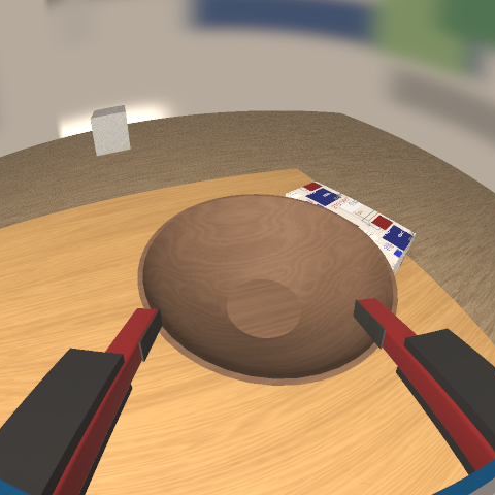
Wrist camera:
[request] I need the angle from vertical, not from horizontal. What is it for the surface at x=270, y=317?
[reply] 90°
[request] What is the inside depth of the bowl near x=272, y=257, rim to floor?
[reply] 3 inches
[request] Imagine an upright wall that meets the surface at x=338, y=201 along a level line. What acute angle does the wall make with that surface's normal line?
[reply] 0°
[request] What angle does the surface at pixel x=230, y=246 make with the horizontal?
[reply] 39°
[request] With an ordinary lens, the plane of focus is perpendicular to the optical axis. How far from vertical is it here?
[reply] 39°
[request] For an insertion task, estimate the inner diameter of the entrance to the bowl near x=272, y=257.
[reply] 9 inches
